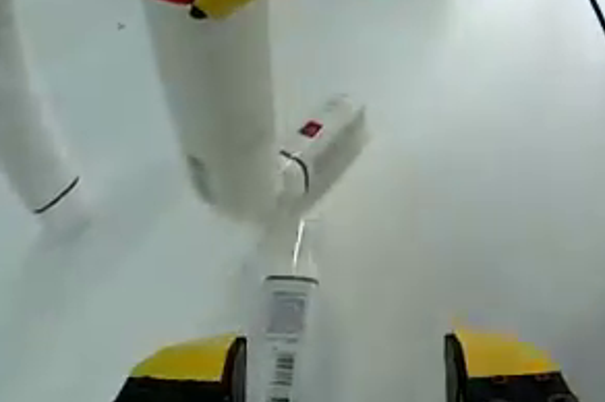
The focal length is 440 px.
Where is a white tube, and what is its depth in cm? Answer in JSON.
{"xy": [216, 69], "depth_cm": 15.1}
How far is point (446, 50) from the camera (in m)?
0.451
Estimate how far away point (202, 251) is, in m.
0.252
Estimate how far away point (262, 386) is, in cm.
16.6
